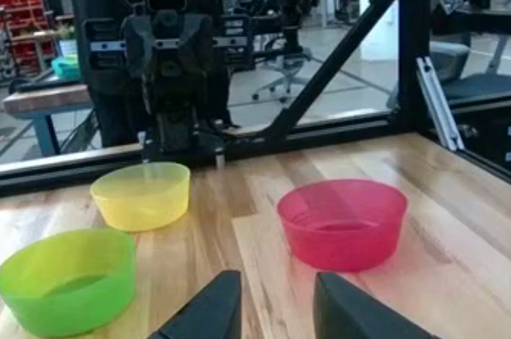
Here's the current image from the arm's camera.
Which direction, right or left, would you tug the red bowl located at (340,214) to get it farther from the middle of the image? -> right
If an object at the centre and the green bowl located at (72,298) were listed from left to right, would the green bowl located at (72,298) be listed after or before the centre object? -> before
